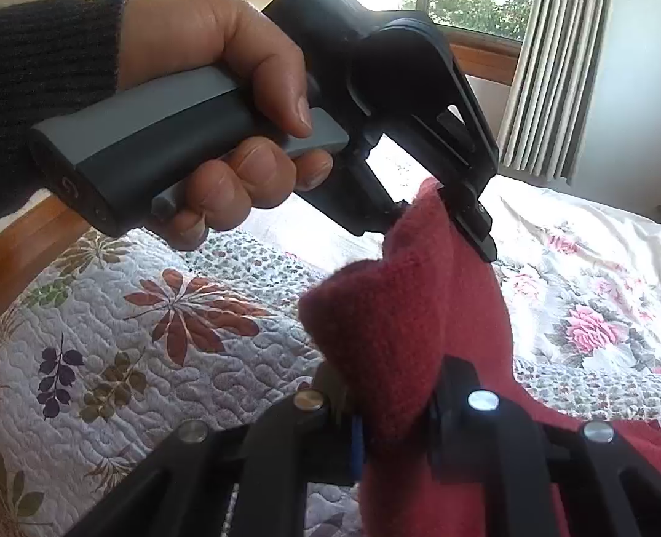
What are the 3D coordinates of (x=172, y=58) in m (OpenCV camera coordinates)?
(-0.053, -0.064, 0.099)

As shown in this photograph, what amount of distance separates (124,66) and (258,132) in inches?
2.07

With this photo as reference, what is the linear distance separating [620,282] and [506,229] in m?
0.34

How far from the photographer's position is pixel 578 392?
0.40 m

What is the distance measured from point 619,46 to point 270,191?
1701 millimetres

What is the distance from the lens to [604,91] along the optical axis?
3.779 ft

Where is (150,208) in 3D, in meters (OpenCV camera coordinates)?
(-0.056, -0.017, 0.105)

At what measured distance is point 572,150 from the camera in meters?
1.35

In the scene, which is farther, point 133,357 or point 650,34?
point 650,34

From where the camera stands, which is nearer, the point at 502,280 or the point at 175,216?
the point at 175,216

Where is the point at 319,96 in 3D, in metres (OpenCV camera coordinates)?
(-0.006, -0.071, 0.146)

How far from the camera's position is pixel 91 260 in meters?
0.46

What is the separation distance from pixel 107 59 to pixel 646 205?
2.02 m

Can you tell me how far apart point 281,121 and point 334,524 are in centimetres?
27.8

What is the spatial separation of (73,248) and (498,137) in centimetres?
161.4

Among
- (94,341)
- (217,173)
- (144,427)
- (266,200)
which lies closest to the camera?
(217,173)

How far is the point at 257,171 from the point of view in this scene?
0.12 metres

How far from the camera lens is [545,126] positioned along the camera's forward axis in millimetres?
1348

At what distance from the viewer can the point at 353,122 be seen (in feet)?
0.52

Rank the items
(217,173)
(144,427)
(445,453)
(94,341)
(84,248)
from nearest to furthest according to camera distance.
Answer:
(445,453) → (217,173) → (144,427) → (94,341) → (84,248)

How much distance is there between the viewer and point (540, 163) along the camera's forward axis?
145.6cm

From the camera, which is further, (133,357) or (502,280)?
(502,280)

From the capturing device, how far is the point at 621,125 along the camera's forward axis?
1196mm
